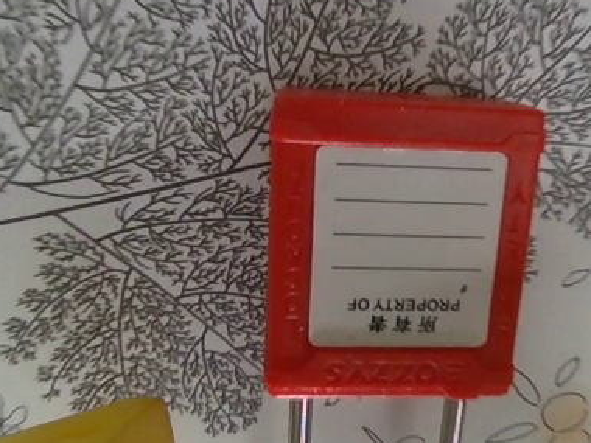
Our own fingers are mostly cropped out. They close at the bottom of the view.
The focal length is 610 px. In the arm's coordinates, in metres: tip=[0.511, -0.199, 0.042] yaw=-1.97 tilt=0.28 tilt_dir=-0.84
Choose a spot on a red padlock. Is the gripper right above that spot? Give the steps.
Red padlock: pixel (405, 243)
Where the gripper would land: (371, 364)
Error right in the picture ≈ 0.003 m
Error up in the picture ≈ 0.029 m
Picture right, in the arm's axes = (cos(yaw), sin(yaw)) = (cos(-1.97), sin(-1.97)) = (-0.389, -0.921)
Picture up, in the arm's axes = (-sin(yaw), cos(yaw)) = (0.921, -0.389)
Move = error right × picture right + error up × picture up = 0.003 × (-0.389, -0.921) + 0.029 × (0.921, -0.389) = (0.026, -0.014) m
New position = tip + move = (0.511, -0.199) + (0.026, -0.014) = (0.537, -0.213) m
Distance to move = √(0.026² + (-0.014)²) = 0.030 m
Lined up (within 0.02 m)? 0.030 ≥ 0.02, so no
